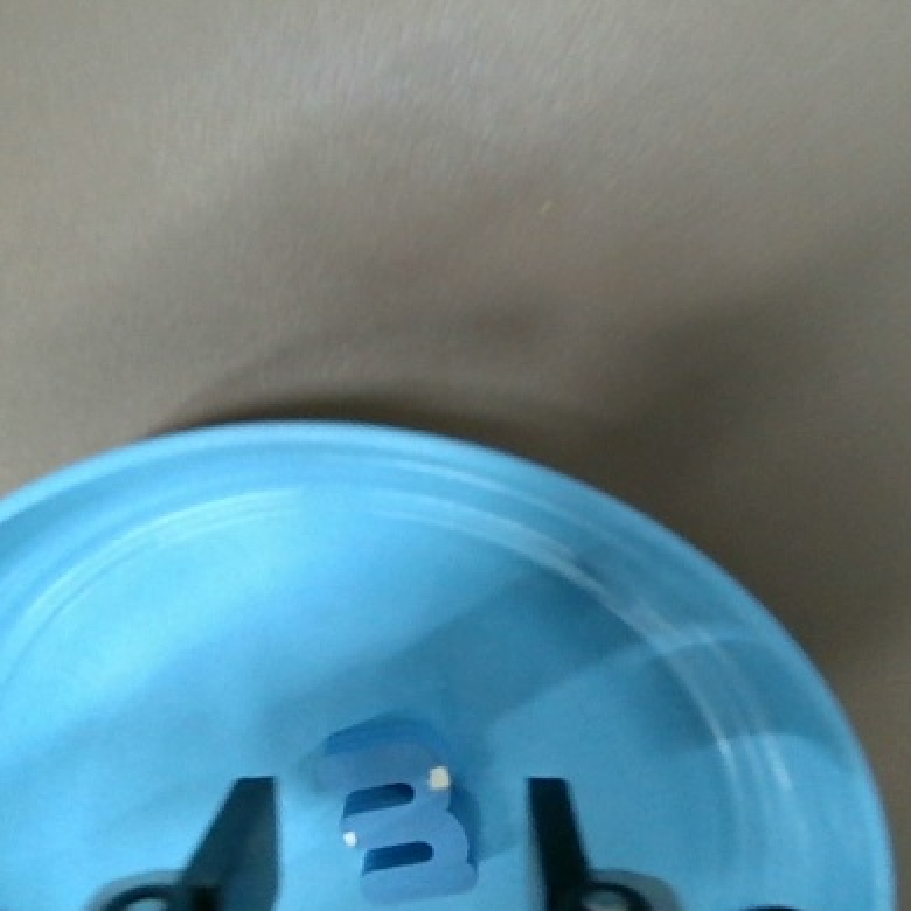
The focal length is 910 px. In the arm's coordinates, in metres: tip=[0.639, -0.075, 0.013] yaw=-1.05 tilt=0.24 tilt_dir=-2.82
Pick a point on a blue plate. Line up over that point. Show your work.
Blue plate: at (171, 638)
Where the gripper would land: (402, 802)
Error right in the image ≈ -0.041 m
Error up in the image ≈ 0.033 m
Image right, in the arm's axes = (cos(yaw), sin(yaw)) = (cos(-1.05), sin(-1.05)) = (0.498, -0.867)
Image up, in the arm's axes = (-sin(yaw), cos(yaw)) = (0.867, 0.498)
Move = error right × image right + error up × image up = -0.041 × (0.498, -0.867) + 0.033 × (0.867, 0.498) = (0.008, 0.052) m
New position = tip + move = (0.639, -0.075) + (0.008, 0.052) = (0.647, -0.023) m
Distance to move = √(0.008² + 0.052²) = 0.053 m
Lined up before moving (within 0.02 m)? 0.053 ≥ 0.02, so no
